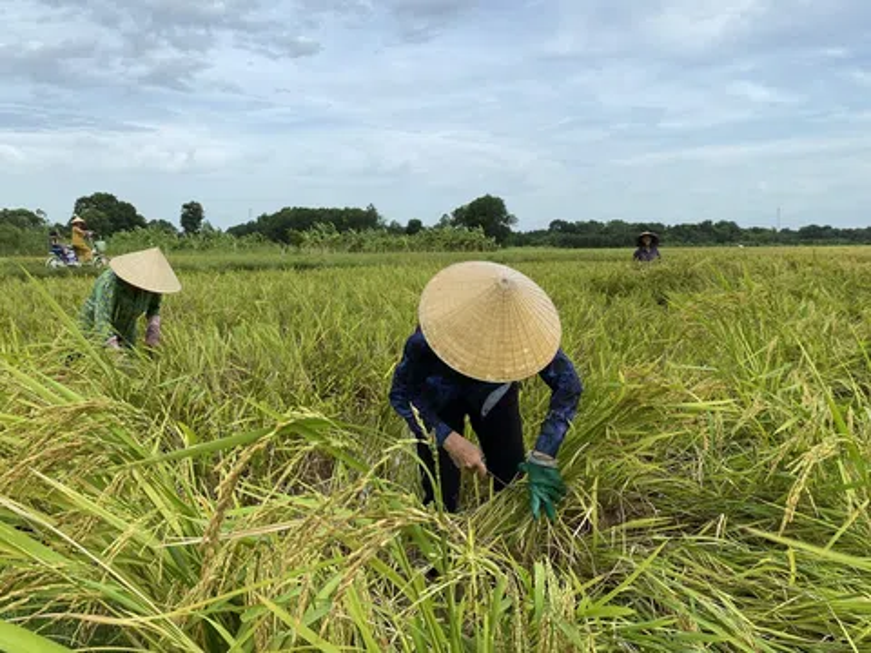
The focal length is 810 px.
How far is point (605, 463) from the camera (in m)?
2.660
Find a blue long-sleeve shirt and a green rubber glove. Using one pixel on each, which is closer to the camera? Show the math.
Blue long-sleeve shirt: at (454, 385), depth: about 279.9 cm
Green rubber glove: at (543, 485), depth: about 240.7 cm
Comparison: 240.7 < 279.9
Closer: green rubber glove
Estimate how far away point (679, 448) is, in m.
2.842
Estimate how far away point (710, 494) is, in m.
2.541
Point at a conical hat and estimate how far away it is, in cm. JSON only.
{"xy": [489, 321], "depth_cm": 235.2}
